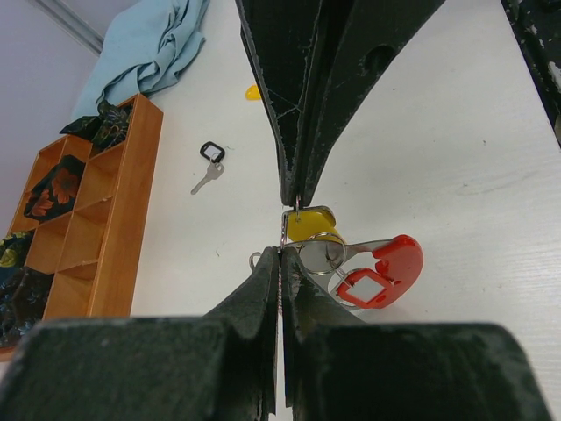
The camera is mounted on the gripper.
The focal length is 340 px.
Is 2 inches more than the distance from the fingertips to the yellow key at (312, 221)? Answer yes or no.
Yes
